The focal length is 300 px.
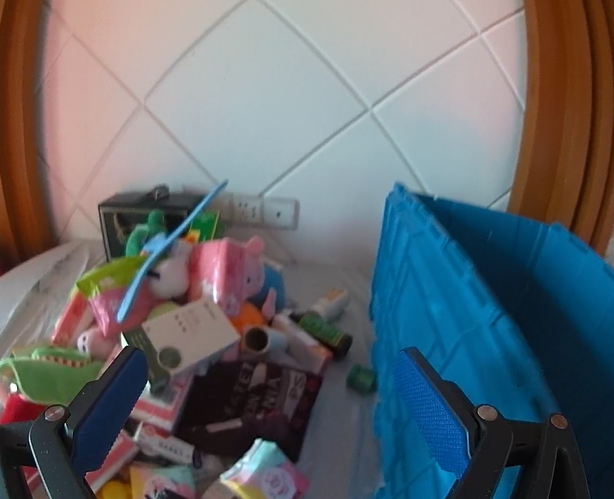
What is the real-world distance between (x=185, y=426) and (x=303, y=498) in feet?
0.607

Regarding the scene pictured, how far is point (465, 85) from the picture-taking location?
1.899ft

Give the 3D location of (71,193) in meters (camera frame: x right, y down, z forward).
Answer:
(-0.753, -0.194, 0.733)

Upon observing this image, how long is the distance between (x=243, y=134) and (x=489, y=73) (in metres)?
0.654

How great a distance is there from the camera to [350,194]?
72.5cm

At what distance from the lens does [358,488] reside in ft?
1.012

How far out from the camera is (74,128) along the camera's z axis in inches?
25.27

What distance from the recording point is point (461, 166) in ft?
2.195

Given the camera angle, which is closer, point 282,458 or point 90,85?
point 282,458

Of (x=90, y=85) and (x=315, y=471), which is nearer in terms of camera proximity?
(x=315, y=471)

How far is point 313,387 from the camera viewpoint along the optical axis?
40.2cm

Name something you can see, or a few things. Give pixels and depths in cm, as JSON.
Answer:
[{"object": "blue crate", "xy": [519, 318], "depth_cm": 52.8}]

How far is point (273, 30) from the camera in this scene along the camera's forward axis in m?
0.554

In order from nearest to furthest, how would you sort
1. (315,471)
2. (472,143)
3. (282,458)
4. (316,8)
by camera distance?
(282,458) < (315,471) < (316,8) < (472,143)

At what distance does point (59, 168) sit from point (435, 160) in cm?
111.9

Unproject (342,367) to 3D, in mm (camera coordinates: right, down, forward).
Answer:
(69, 218, 525)

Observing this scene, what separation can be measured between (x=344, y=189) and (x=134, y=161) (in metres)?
0.573

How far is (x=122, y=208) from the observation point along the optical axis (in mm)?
619
